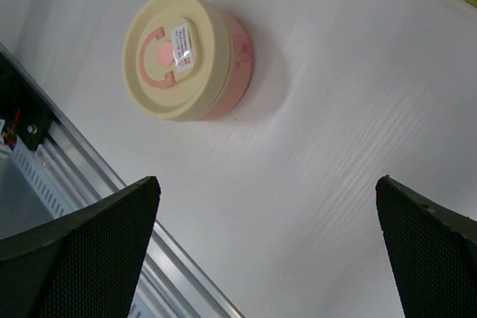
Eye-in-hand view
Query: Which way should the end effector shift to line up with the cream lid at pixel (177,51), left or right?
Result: left
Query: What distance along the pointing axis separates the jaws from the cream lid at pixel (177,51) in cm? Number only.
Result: 17.8
